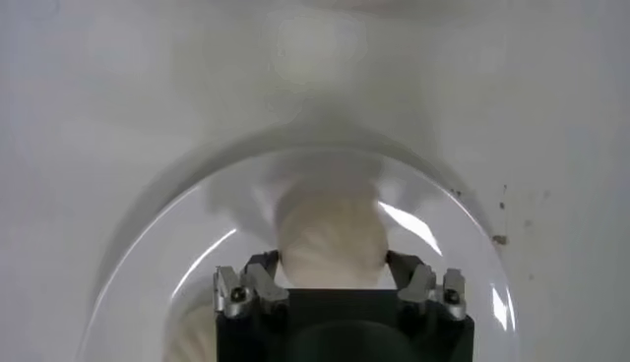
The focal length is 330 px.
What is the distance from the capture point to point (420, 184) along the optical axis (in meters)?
0.25

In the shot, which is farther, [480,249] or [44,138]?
[480,249]

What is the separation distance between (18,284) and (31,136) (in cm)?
9.9

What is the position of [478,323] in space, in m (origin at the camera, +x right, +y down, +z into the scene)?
(0.135, 0.116, 0.273)

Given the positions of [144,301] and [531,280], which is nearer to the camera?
[144,301]

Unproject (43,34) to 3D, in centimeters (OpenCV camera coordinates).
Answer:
(-18.4, -10.0, 21.7)

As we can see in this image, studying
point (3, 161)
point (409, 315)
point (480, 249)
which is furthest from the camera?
point (480, 249)

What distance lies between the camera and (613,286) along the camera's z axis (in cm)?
31.5

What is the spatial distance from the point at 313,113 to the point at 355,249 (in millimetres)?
108

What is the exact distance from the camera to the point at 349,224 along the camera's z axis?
232 mm

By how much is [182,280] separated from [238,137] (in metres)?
0.11

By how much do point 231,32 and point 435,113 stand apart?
175 millimetres

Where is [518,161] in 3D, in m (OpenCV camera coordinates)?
(0.179, -0.021, 0.292)

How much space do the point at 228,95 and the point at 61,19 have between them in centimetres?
11.9

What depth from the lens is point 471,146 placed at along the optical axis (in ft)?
0.93

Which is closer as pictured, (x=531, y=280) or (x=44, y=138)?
(x=44, y=138)

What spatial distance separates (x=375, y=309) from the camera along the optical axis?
15.3cm

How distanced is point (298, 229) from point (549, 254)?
0.24 m

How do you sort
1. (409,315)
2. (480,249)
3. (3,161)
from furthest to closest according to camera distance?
(480,249), (3,161), (409,315)

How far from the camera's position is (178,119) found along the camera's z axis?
234mm

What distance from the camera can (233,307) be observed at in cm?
14.2

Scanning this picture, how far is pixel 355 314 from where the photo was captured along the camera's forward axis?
5.89 inches

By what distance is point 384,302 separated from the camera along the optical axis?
15.7 cm
